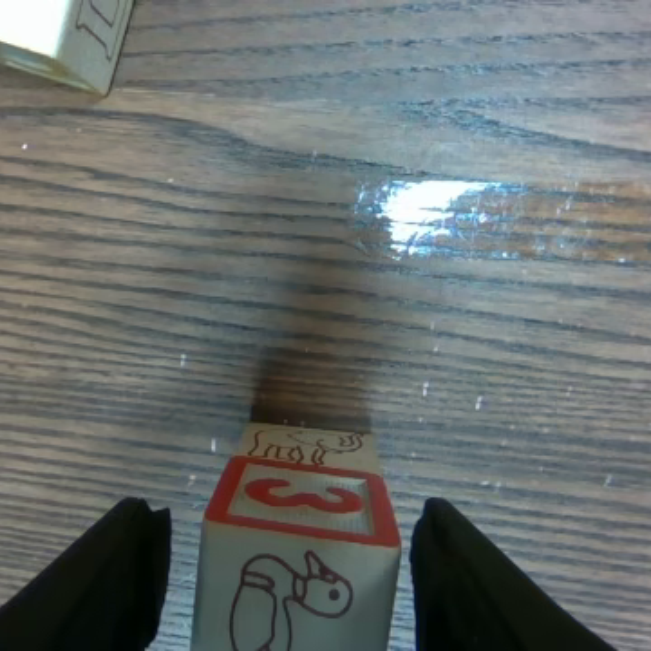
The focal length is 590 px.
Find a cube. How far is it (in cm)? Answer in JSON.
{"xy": [301, 534], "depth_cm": 8.5}
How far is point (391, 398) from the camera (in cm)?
14.2
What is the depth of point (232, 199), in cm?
14.1
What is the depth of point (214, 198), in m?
0.141
